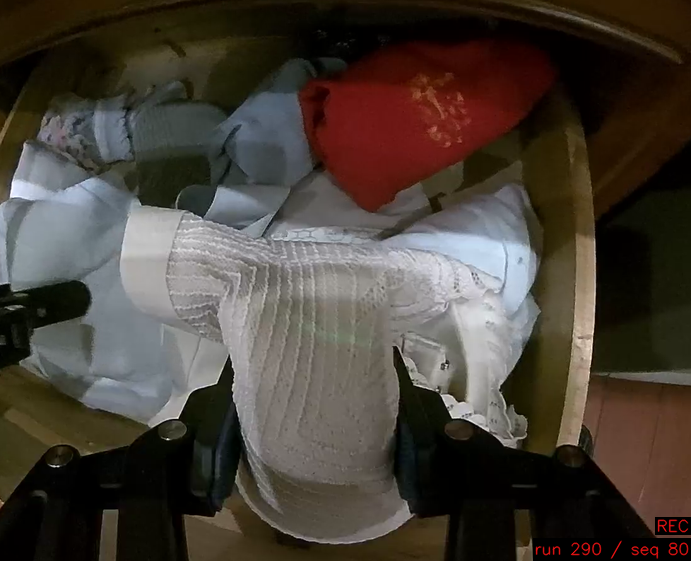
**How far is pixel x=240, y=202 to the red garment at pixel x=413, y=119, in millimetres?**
87 millimetres

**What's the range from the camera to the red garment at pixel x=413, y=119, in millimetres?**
150 millimetres

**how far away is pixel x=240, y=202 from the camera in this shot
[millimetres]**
175 millimetres

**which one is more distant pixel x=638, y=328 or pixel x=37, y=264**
pixel x=638, y=328

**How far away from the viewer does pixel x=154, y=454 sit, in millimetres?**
68 millimetres

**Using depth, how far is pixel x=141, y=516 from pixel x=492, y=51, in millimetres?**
199 millimetres

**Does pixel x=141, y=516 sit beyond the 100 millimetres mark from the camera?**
no

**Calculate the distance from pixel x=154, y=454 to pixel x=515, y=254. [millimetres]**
152 millimetres

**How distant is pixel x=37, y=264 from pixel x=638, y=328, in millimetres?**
416 millimetres

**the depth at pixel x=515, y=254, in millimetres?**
158 millimetres

